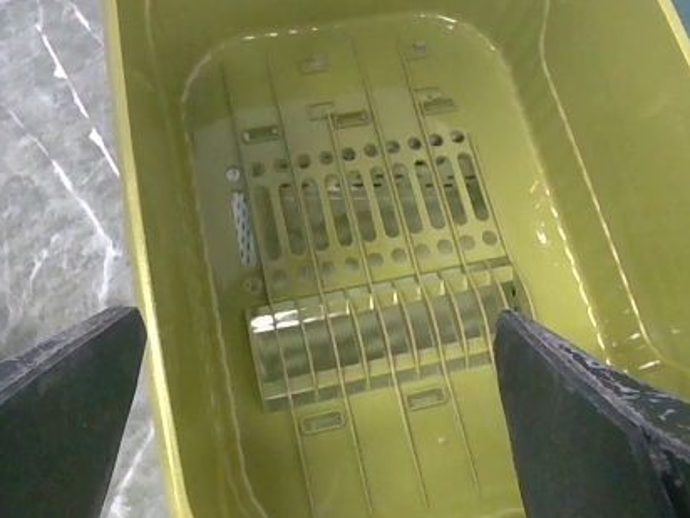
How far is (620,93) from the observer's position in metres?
0.372

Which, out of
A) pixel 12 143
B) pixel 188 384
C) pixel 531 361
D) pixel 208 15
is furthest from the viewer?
pixel 12 143

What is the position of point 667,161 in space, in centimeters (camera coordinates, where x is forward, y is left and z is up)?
(34.5, -17.1, 5.2)

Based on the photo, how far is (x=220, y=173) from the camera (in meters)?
0.430

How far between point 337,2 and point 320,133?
0.096 meters

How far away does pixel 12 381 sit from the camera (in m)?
0.102

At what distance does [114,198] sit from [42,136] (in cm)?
8.4

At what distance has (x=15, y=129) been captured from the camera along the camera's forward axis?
544 millimetres

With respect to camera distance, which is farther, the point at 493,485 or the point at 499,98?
the point at 499,98

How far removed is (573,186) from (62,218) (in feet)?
1.281

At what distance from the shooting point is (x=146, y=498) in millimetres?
470

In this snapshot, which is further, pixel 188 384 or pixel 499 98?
pixel 499 98

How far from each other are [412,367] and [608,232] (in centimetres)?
14.8

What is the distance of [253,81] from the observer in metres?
0.452

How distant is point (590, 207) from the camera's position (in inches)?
16.52

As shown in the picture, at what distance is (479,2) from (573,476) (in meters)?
0.417

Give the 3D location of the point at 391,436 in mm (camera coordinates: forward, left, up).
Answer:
(389, -27, -105)

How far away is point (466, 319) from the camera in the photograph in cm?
41.8

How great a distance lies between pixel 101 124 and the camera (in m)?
0.555

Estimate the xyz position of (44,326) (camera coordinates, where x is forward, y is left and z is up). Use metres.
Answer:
(0.497, 0.229, -0.051)

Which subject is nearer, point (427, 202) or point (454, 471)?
point (454, 471)

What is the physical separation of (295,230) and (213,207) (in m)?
0.055

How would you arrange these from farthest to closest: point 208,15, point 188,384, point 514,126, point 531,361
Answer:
point 514,126 → point 208,15 → point 188,384 → point 531,361
